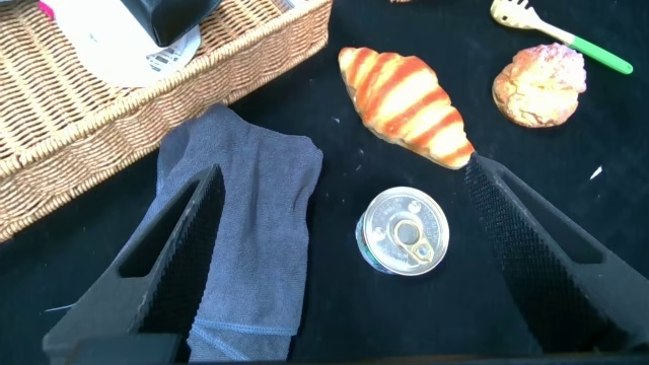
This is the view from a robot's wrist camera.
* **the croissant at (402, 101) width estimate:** 7.2 centimetres.
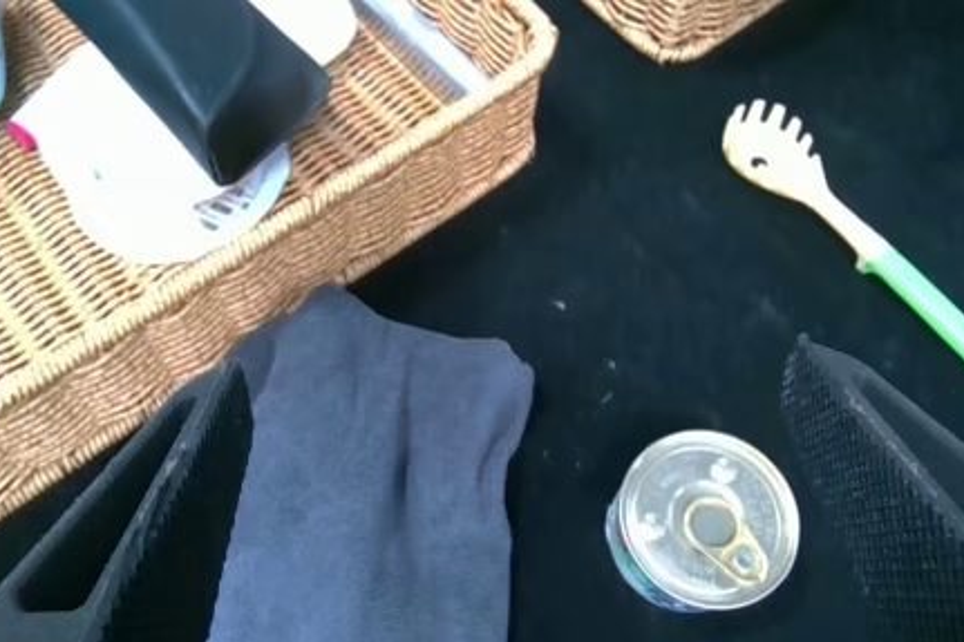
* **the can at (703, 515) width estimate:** 6.8 centimetres.
